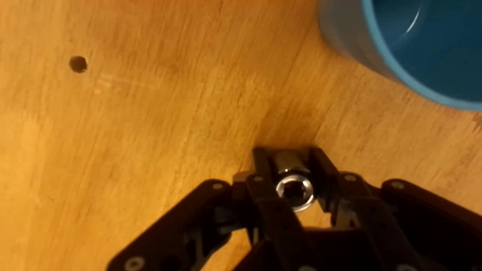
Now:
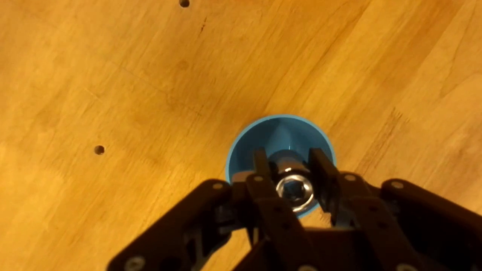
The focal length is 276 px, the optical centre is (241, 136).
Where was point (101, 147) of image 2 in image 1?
[81, 59]
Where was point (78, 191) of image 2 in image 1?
[65, 139]
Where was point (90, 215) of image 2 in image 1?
[94, 175]
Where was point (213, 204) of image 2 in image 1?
on the gripper
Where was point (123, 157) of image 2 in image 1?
[120, 71]
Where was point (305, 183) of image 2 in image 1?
moved
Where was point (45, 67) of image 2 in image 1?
out of view
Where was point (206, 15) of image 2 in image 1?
out of view
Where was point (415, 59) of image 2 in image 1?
out of view
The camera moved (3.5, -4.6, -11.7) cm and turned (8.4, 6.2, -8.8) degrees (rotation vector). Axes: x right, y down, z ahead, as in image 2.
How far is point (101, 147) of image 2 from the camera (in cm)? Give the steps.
In image 1: (81, 59)
Lens distortion: small
Corrected for the turn = (81, 59) rotated by (-8.4, -6.2, 8.8) degrees = (57, 71)
Disparity in y = 71 − 147 = -76 px
Pixels from centre = 71 − 136 = -65 px
Depth = (focal length × move down − pixels from centre × move ahead) ÷ disparity = (276 × (-4.6) − (-65) × (-11.7)) ÷ (-76) = (-1269.6 − 760.5) ÷ (-76) = -2030.1 ÷ (-76) = 26.7 cm
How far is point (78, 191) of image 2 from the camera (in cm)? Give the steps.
In image 1: (65, 139)
Lens distortion: small
Corrected for the turn = (65, 139) rotated by (-8.4, -6.2, 8.8) degrees = (17, 150)
Disparity in x = 17 − 78 = -61 px
Pixels from centre = 17 − 241 = -224 px
Depth = (focal length × move right − pixels from centre × move ahead) ÷ disparity = (276 × 3.5 − (-224) × (-11.7)) ÷ (-61) = (966 − 2620.8) ÷ (-61) = -1654.8 ÷ (-61) = 27.1 cm
